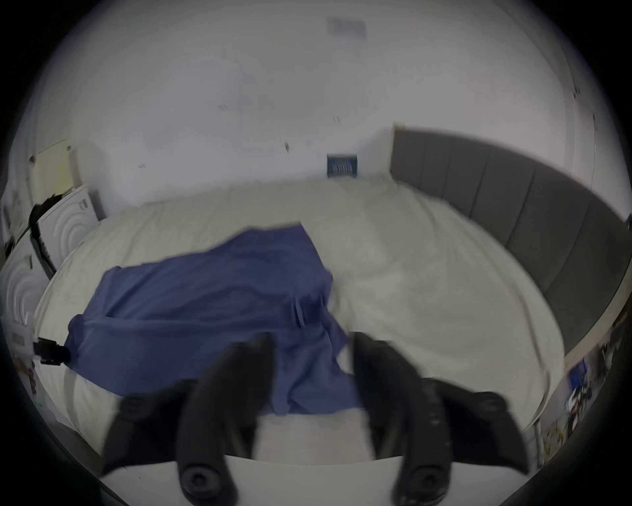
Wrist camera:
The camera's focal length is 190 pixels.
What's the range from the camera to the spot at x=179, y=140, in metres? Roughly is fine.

Roughly 0.75 meters.

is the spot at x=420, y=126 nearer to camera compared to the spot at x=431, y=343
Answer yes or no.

No.

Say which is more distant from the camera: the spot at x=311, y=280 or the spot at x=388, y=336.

The spot at x=311, y=280.

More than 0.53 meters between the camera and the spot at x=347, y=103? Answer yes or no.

Yes.

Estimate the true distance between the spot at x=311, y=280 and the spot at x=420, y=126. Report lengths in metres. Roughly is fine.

Roughly 1.19 meters.

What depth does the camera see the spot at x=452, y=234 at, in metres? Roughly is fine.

Roughly 0.40 meters.

